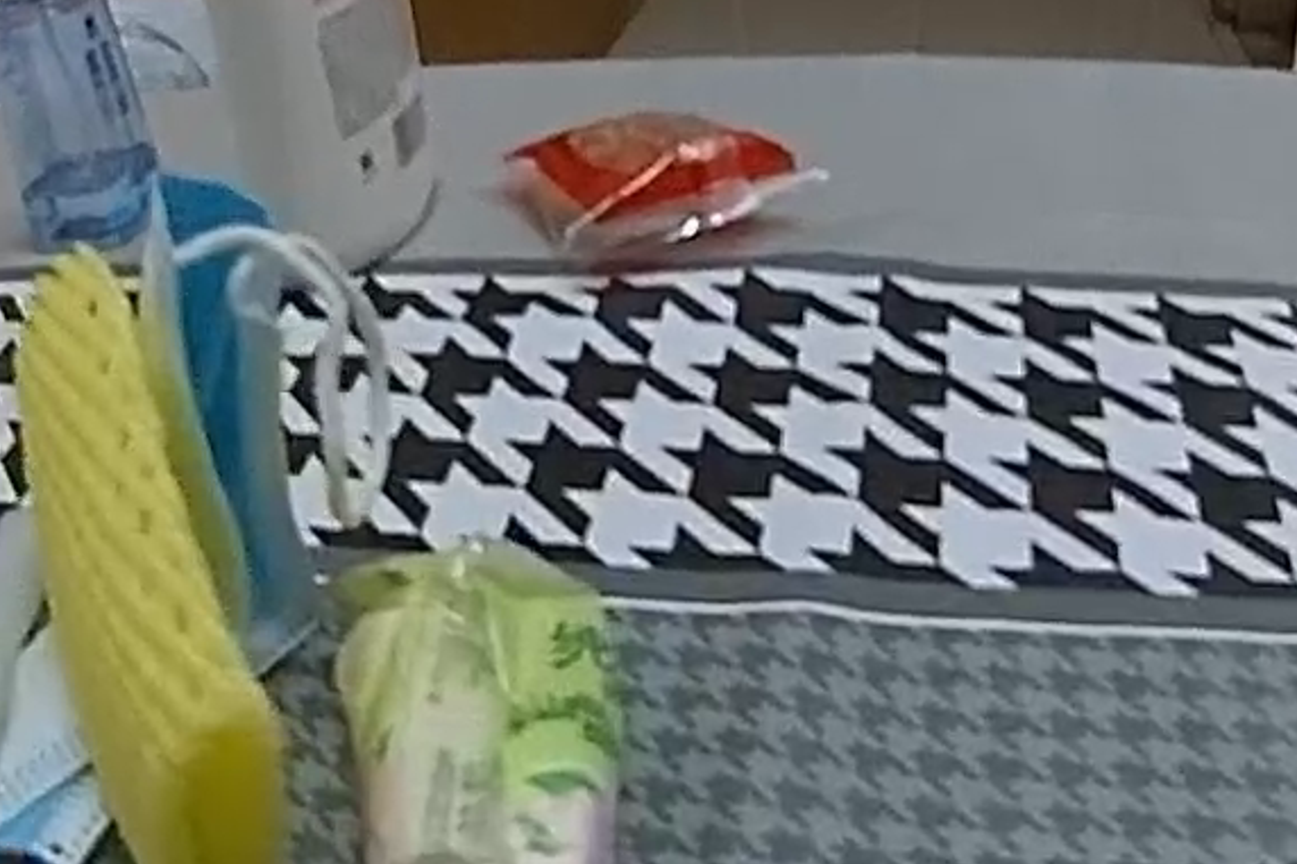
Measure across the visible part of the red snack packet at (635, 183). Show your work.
Actual span: about 7.1 cm
Opposite edges: (534, 215), (774, 141)
Apparent span = sqrt((774 - 534)^2 + (215 - 141)^2) = 251 px
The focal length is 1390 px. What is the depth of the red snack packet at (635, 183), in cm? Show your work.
Distance = focal length * actual span / apparent span = 1390 * 7.1 / 251 = 39.3 cm
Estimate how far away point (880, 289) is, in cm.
35.6
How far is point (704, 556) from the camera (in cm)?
27.8
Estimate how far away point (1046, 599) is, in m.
0.258
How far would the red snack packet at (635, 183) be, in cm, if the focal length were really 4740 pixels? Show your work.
Distance = focal length * actual span / apparent span = 4740 * 7.1 / 251 = 134.1 cm
